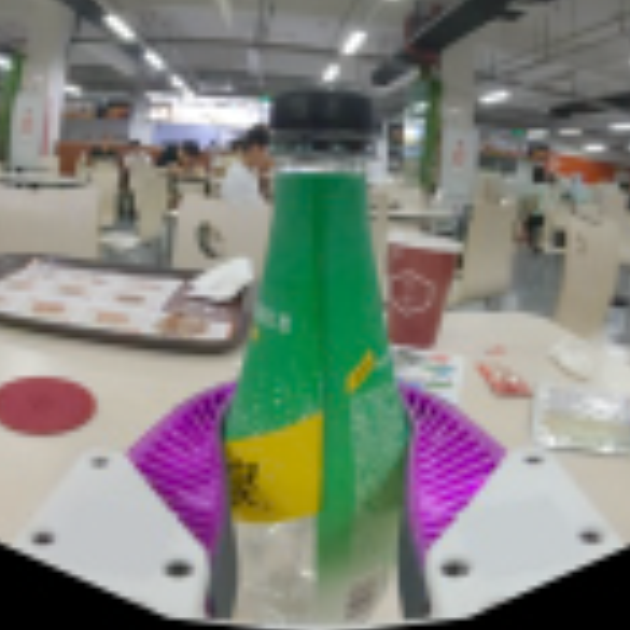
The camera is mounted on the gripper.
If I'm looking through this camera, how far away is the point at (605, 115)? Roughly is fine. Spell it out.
six hundred sixty centimetres
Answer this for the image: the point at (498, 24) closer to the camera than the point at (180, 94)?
yes
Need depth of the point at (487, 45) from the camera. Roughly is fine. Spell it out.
five hundred ninety-nine centimetres
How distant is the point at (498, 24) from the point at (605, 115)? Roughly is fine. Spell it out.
three hundred centimetres
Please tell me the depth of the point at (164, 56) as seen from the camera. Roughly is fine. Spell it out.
six hundred fifty-three centimetres
